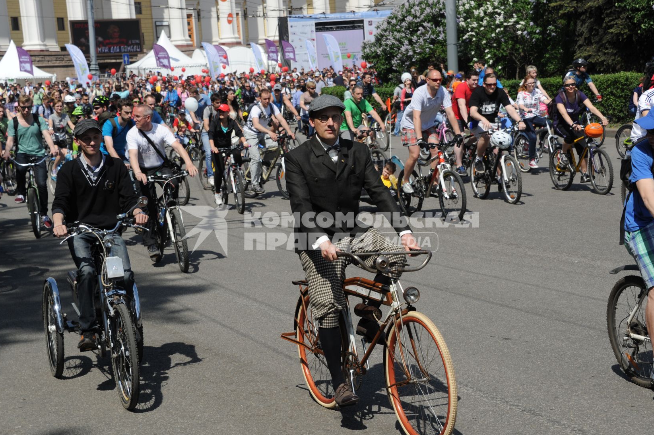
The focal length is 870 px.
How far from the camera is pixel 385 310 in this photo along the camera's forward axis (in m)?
7.36

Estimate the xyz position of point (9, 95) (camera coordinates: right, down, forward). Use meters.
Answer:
(-13.85, -5.33, 38.05)

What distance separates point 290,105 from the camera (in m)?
20.6

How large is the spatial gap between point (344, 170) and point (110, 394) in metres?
2.22

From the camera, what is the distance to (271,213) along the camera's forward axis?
13.1 m

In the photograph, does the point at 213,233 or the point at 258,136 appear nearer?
the point at 213,233

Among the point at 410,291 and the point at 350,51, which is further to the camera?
the point at 350,51

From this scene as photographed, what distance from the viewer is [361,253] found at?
14.3ft

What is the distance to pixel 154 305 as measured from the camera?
26.2 feet

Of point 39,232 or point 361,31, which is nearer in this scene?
point 39,232

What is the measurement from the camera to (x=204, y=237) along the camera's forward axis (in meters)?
11.5

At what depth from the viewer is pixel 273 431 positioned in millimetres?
4829

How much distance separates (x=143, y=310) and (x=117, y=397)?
2.23m

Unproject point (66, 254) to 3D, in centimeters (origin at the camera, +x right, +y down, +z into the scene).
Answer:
(-323, 46, 1077)

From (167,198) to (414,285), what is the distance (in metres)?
3.26

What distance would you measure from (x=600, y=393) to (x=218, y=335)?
302 cm

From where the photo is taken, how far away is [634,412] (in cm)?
480

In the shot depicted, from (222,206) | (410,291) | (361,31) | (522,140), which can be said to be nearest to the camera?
(410,291)

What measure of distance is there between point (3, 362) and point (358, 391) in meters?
2.86

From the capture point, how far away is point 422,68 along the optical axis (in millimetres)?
32049

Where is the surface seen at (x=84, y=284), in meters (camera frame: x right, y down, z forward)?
(-1.58, 0.44, 5.65)

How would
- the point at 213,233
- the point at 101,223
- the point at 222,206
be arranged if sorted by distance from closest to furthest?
1. the point at 101,223
2. the point at 213,233
3. the point at 222,206

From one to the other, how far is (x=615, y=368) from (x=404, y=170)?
649 cm
